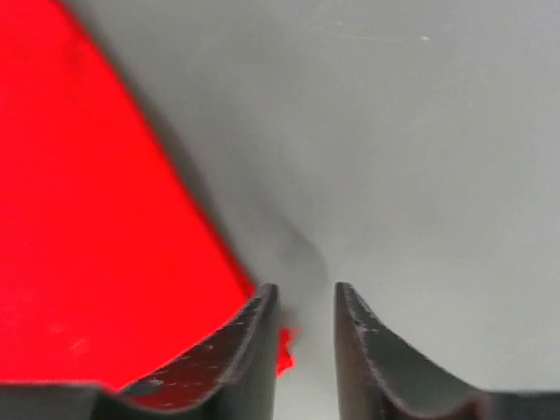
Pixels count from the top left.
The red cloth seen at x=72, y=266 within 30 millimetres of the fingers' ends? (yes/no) No
